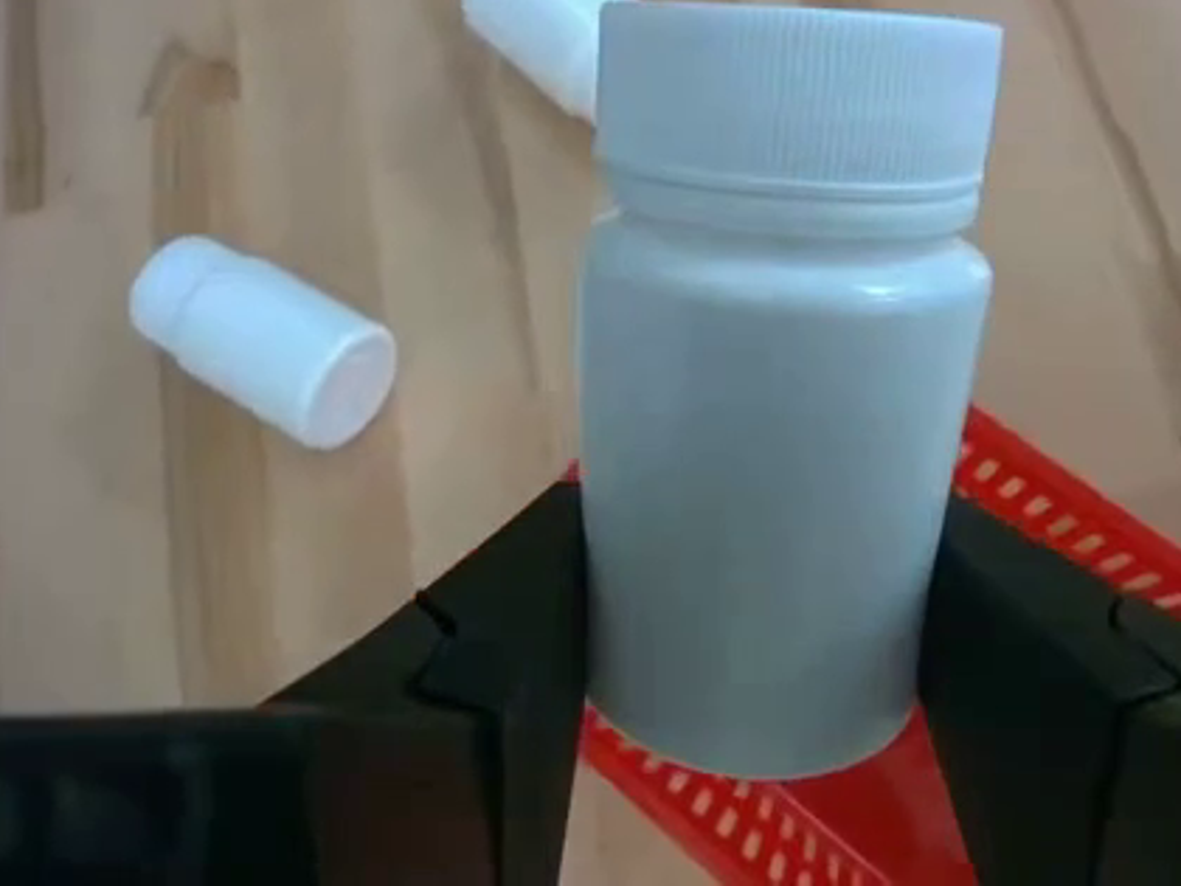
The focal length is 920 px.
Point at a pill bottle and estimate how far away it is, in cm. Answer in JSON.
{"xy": [785, 381], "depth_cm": 7.4}
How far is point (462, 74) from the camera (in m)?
0.31
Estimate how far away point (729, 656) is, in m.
0.08
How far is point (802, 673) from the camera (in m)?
0.08
